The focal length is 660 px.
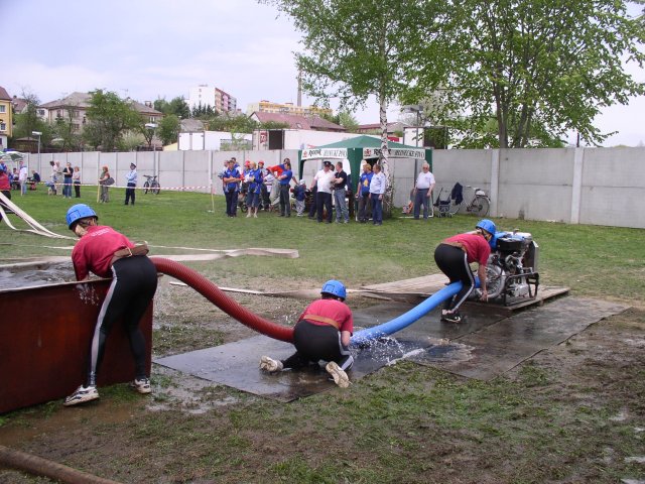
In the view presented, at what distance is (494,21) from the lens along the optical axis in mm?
22406

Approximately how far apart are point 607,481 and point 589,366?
2.70m

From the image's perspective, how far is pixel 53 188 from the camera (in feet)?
111

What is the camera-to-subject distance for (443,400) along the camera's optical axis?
5590mm

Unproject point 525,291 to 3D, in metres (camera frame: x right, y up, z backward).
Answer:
(2.98, -0.73, -9.73)

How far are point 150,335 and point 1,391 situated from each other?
1.34m

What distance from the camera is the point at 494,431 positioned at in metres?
4.92

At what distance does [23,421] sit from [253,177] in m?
18.0

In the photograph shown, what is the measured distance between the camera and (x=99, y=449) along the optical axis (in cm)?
442

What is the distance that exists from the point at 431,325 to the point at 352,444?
410 cm

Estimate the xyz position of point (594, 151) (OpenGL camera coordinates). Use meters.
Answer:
(8.59, 2.85, -21.00)

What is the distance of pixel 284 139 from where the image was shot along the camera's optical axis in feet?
171

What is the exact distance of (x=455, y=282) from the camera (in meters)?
8.69

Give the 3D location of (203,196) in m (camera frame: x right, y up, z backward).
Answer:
(-6.29, 2.41, -34.97)

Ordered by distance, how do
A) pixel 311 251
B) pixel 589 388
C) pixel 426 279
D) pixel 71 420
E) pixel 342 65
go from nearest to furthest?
pixel 71 420
pixel 589 388
pixel 426 279
pixel 311 251
pixel 342 65

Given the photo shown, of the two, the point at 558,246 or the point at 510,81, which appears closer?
the point at 558,246

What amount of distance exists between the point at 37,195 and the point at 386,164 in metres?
19.4

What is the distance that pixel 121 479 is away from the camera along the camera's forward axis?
398 cm

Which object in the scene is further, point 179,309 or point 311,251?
point 311,251

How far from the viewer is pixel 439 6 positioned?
21.6 meters

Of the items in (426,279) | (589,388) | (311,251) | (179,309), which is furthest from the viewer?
(311,251)

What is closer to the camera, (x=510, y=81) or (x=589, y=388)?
(x=589, y=388)

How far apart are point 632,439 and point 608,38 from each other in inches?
770
